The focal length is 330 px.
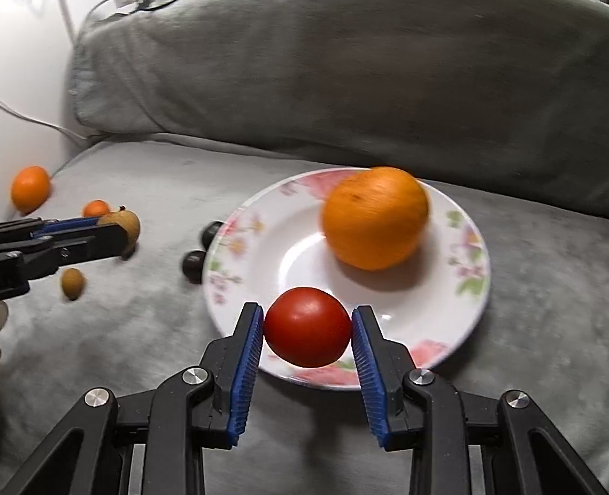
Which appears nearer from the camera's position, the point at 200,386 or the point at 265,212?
the point at 200,386

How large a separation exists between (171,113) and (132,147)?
9.4 centimetres

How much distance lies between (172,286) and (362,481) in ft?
0.625

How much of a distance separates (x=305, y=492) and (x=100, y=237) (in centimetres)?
16.9

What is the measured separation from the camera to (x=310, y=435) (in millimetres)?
154

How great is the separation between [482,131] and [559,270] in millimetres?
132

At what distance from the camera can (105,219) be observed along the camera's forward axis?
17.7cm

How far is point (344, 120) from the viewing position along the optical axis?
289 millimetres

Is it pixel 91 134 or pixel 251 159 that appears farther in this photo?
pixel 91 134

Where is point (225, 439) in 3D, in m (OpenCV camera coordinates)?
(-0.018, 0.045, 0.067)

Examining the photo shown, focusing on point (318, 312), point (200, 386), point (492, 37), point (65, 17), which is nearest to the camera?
point (200, 386)

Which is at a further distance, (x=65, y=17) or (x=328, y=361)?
(x=65, y=17)

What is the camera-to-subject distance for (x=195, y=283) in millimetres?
240

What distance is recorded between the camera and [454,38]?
0.195m

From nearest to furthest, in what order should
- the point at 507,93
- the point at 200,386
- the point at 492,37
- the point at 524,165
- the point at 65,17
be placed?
the point at 200,386 < the point at 492,37 < the point at 507,93 < the point at 524,165 < the point at 65,17

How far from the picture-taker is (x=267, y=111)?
0.313 meters

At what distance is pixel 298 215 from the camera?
254 mm

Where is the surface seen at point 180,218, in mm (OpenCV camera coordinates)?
(-117, -27, 296)

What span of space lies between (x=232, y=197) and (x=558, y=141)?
0.304 m

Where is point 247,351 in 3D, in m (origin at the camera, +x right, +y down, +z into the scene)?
(-0.017, 0.031, 0.093)

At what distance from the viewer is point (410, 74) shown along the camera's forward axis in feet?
0.759

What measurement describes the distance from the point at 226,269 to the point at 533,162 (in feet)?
0.881

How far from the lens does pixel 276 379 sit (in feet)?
0.589
